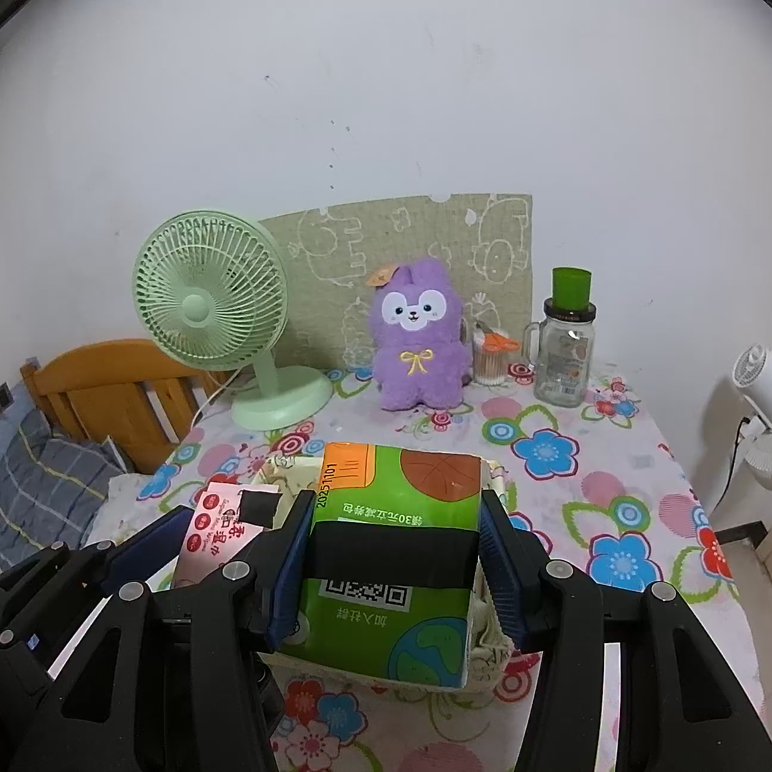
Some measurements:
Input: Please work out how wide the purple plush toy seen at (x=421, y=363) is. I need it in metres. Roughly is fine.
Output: 0.12
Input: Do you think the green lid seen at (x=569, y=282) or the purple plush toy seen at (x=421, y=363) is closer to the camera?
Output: green lid
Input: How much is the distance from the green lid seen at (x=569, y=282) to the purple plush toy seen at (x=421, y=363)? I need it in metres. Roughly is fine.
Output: 0.22
